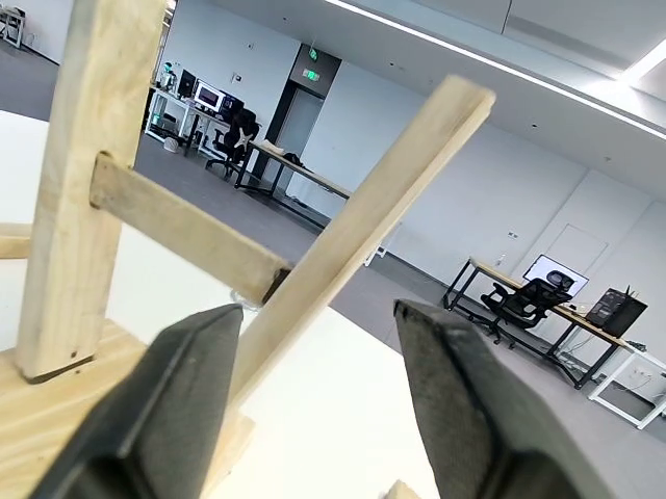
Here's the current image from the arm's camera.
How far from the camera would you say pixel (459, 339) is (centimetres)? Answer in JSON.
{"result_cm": 6.9}
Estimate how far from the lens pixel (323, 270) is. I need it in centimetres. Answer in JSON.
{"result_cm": 13.3}
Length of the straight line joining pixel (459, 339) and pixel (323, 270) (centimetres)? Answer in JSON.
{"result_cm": 7.3}
